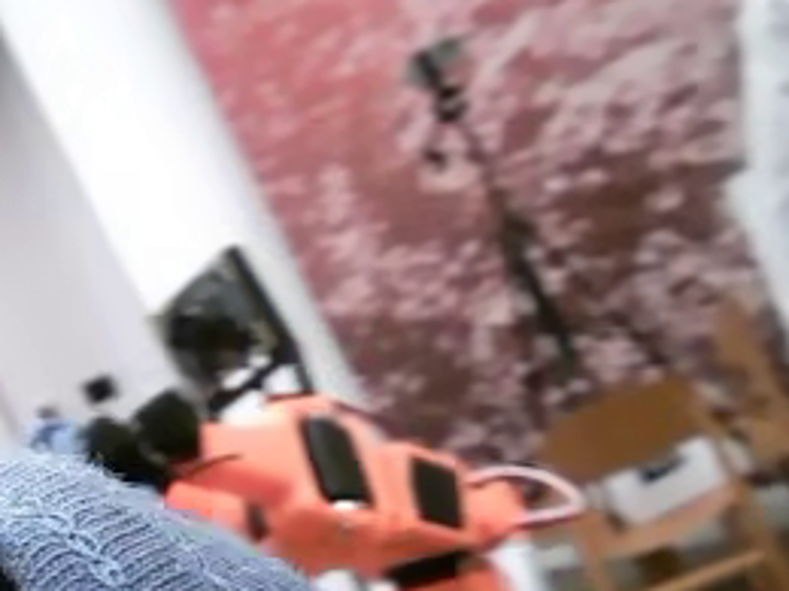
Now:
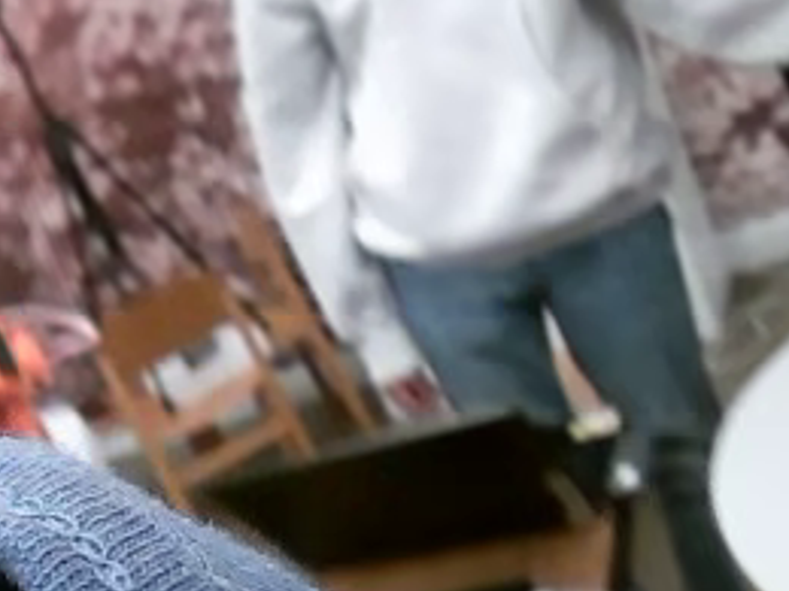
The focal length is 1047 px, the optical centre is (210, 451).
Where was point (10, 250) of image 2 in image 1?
[450, 348]
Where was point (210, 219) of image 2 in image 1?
[679, 318]
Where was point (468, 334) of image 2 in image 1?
out of view
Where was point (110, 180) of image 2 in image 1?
[565, 276]
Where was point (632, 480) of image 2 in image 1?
out of view
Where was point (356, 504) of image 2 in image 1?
out of view
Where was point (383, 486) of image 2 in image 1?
out of view
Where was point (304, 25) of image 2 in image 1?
out of view
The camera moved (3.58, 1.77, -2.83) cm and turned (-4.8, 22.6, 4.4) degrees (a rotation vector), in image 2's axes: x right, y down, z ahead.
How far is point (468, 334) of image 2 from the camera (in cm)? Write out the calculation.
Same point in image 1: out of view, so can't triangulate
Estimated depth ≈ 108.5 cm
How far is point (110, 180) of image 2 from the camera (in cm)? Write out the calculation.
Same point in image 1: (565, 276)
Lens distortion: small
With the camera's turn undone = (565, 276) rotated by (4.8, -22.6, -4.4) degrees = (125, 184)
Parallax in x = 125 - 110 = 15 px
Pixels from centre = 125 - 210 = -85 px
Depth = (focal length · move right - pixels from centre · move ahead) / parallax = (1047 · 3.58 - (-85) · (-2.83)) / 15 = (3748.26 - 240.55) / 15 = 3507.71 / 15 = 233.8 cm
